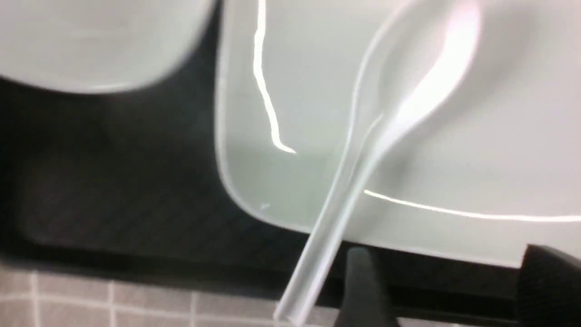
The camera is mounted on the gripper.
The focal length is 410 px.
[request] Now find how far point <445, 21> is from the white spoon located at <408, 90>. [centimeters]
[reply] 3.4 centimeters
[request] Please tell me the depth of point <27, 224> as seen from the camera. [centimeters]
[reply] 23.4 centimeters
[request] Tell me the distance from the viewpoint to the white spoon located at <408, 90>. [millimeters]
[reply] 199 millimeters
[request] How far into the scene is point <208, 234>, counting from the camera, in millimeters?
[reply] 225 millimeters
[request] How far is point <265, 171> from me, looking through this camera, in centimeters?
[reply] 21.4 centimeters
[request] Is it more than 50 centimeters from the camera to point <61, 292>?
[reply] no
